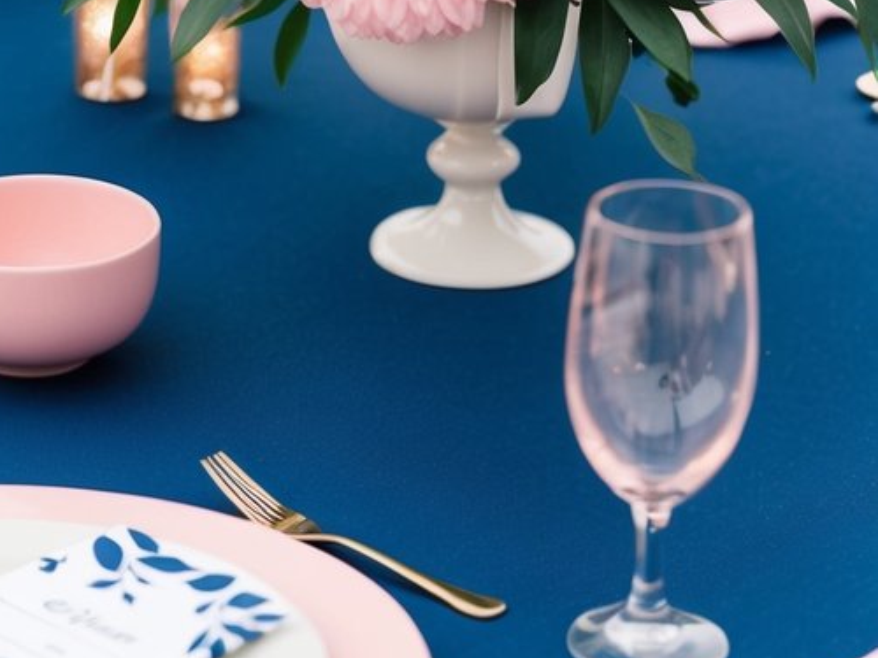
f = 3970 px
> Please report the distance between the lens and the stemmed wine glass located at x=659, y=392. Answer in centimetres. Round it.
about 140 cm
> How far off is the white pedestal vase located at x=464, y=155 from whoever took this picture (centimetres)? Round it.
about 184 cm
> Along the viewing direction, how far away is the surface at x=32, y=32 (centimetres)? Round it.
about 217 cm
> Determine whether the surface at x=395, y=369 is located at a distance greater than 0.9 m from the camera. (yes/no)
yes
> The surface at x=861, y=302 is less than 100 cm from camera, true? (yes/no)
no
